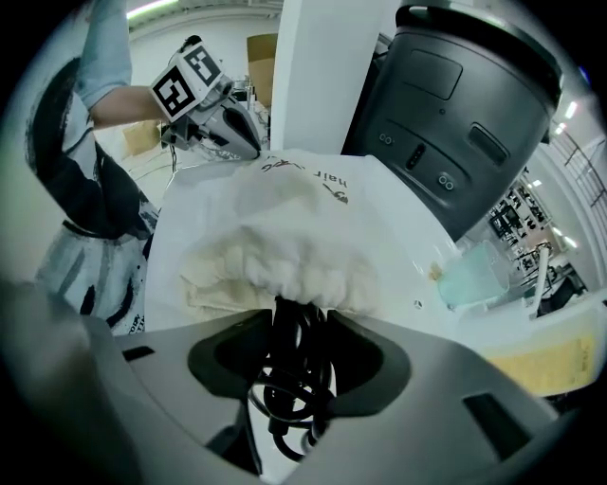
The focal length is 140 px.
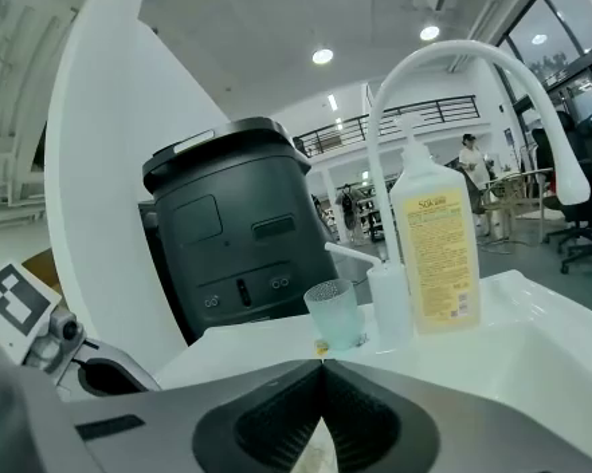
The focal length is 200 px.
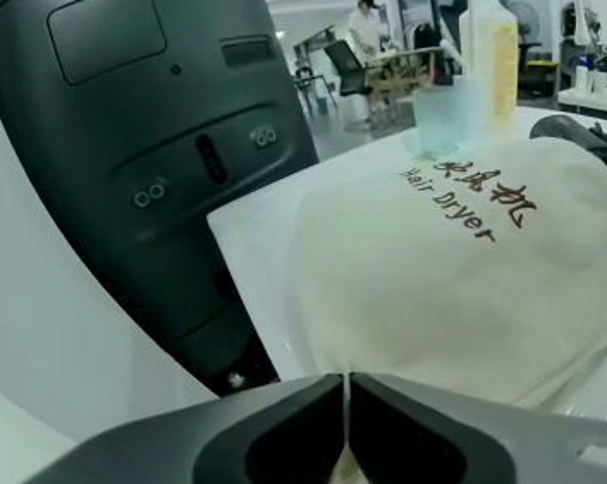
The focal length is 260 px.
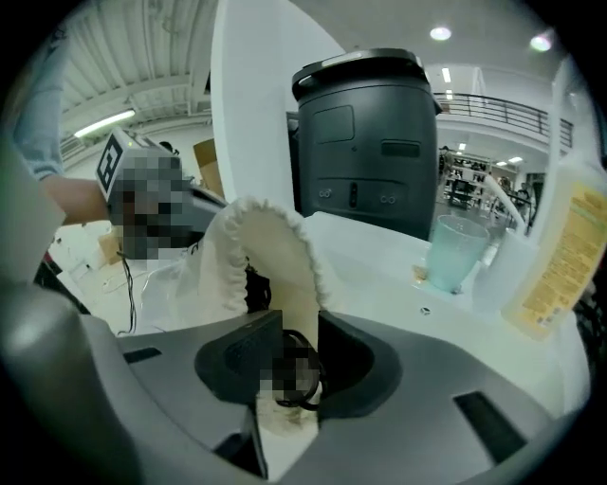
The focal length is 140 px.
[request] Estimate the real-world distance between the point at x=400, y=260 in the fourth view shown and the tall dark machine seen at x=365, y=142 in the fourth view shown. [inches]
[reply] 14.9
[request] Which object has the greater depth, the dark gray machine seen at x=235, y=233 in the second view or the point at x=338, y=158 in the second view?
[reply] point at x=338, y=158 in the second view
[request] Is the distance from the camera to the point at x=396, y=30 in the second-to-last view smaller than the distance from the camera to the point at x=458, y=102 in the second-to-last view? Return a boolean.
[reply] False
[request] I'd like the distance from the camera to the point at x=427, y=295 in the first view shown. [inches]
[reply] 7.2
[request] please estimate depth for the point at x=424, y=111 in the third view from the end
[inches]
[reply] 168.5
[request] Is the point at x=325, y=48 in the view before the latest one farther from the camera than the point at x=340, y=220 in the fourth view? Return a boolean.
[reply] True
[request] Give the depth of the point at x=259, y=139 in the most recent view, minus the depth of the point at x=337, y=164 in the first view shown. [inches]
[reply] 5.0
